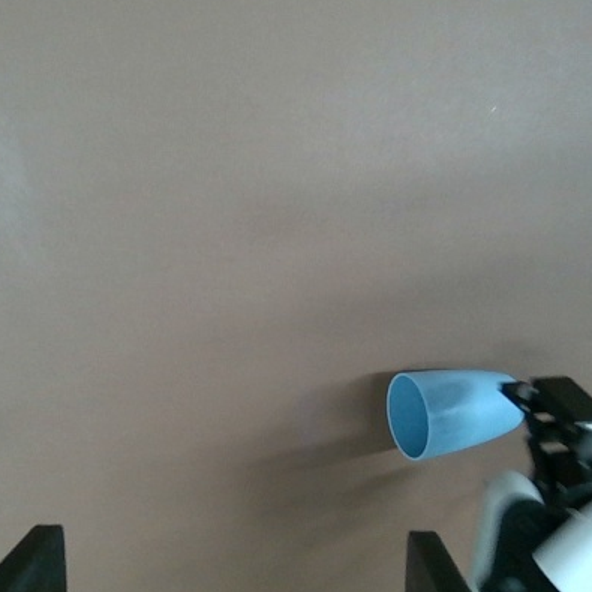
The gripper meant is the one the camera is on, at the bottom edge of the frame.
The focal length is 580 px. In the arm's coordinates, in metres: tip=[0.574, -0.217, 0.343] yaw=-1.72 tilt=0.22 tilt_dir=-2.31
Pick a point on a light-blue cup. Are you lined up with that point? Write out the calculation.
Light-blue cup: pixel (442, 411)
Going straight down, the gripper lands at: (185, 333)
Offset right in the picture ≈ 0.210 m
Offset up in the picture ≈ -0.066 m
Picture right, in the arm's axes = (cos(yaw), sin(yaw)) = (cos(-1.72), sin(-1.72)) = (-0.149, -0.989)
Picture up, in the arm's axes = (-sin(yaw), cos(yaw)) = (0.989, -0.149)
Move = offset right × picture right + offset up × picture up = 0.210 × (-0.149, -0.989) + (-0.066) × (0.989, -0.149) = (-0.097, -0.198) m
Target = tip + move = (0.574, -0.217) + (-0.097, -0.198) = (0.477, -0.415) m
Distance to move = √((-0.097)² + (-0.198)²) = 0.220 m
Lined up (within 0.02 m)? 0.220 ≥ 0.02, so no
